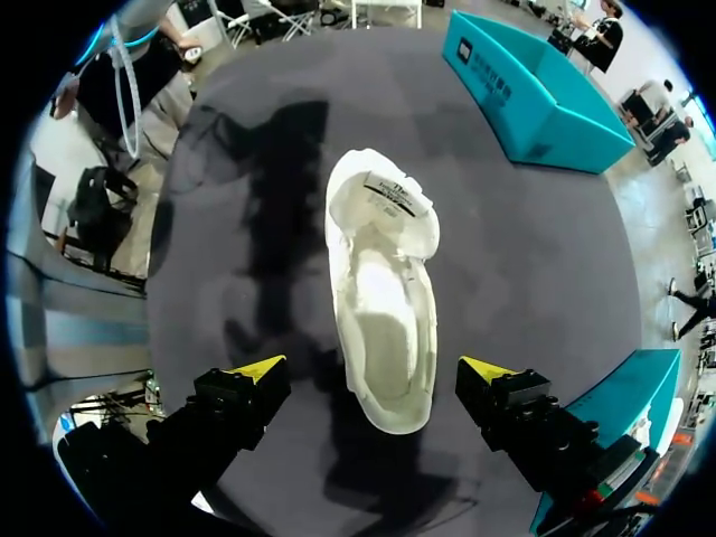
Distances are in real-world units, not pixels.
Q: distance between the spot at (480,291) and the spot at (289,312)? approx. 23.3 centimeters
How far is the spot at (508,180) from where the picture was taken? approx. 29.7 centimeters
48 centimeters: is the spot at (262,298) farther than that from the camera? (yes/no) no
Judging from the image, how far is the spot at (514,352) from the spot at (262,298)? approx. 32.8 centimeters
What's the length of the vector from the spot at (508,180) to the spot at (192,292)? approx. 49.9 centimeters
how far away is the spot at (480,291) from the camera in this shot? approx. 26.9 centimeters
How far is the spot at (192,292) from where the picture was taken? approx. 26.9 centimeters
